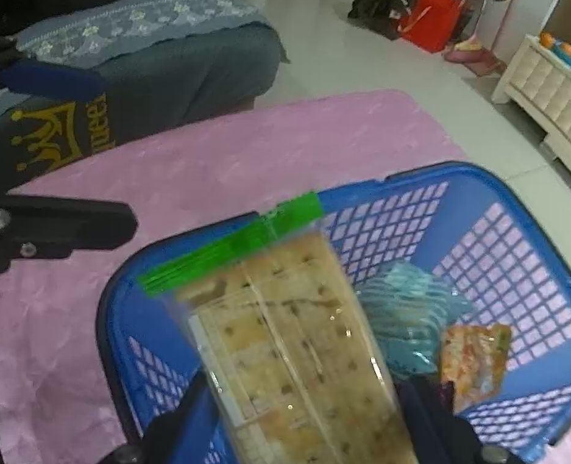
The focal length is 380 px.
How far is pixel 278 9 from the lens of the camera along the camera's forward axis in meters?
1.753

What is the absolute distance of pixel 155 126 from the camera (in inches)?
25.39

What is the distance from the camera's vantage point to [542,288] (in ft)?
0.686

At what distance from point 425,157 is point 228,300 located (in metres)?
0.390

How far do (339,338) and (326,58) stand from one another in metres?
1.554

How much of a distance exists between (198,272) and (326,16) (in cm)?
201.6

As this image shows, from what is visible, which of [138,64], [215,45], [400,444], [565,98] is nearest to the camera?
[400,444]

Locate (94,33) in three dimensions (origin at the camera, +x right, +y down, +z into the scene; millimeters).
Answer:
(-357, -382, 559)

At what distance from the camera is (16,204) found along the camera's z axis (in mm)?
83

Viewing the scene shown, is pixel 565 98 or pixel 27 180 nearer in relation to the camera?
pixel 27 180

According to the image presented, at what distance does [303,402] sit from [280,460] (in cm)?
1.9

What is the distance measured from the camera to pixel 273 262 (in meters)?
0.121

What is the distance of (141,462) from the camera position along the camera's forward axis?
6.6 cm

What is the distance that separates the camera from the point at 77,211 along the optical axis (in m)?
0.099

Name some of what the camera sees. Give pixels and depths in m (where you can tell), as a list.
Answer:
- orange packet (473, 364): 0.220 m
- clear cracker pack (301, 382)

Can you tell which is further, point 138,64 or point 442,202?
point 138,64

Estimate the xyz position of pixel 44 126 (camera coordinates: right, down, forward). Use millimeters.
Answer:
(-407, -193, 520)

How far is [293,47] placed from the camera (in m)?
1.482
